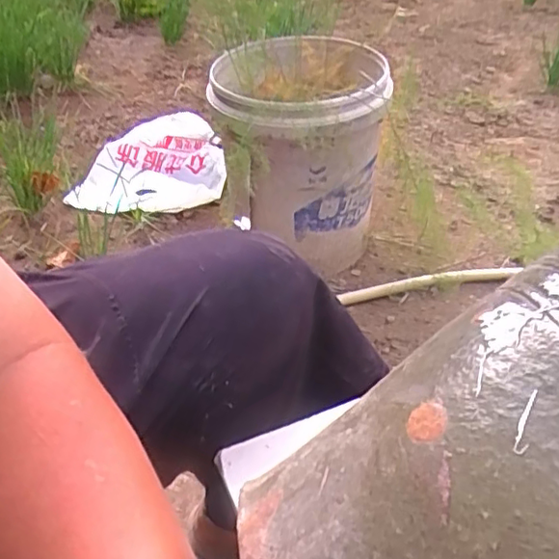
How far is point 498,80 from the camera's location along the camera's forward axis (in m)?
1.674

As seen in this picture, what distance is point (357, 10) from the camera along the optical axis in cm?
240.8

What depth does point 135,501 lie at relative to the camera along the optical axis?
0.246 metres

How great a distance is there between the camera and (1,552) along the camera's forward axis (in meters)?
0.230

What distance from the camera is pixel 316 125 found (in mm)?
872

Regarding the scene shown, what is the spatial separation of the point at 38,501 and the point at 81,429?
0.103 feet

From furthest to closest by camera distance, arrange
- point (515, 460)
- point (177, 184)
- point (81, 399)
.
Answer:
point (177, 184)
point (81, 399)
point (515, 460)

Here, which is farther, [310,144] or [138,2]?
[138,2]

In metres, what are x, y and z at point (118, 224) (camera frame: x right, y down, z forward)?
(-0.330, -0.113, 1.226)

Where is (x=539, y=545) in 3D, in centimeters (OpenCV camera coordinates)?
(8.0, 8.2, 18.9)

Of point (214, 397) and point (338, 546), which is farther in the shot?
point (214, 397)

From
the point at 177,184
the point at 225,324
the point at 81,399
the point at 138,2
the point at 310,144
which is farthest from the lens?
the point at 138,2

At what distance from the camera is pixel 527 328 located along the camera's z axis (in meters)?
0.231

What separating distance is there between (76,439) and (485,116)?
1513 millimetres

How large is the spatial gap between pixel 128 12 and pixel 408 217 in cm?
162.5

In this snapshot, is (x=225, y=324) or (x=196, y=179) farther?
(x=196, y=179)

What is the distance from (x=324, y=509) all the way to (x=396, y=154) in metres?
1.101

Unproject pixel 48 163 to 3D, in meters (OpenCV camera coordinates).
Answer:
(-0.514, -0.259, 1.333)

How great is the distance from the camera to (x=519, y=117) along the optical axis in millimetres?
1509

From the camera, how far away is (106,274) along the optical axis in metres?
0.419

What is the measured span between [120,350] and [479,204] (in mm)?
997

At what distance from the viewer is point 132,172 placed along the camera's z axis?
1422 millimetres

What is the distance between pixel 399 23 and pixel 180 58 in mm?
809
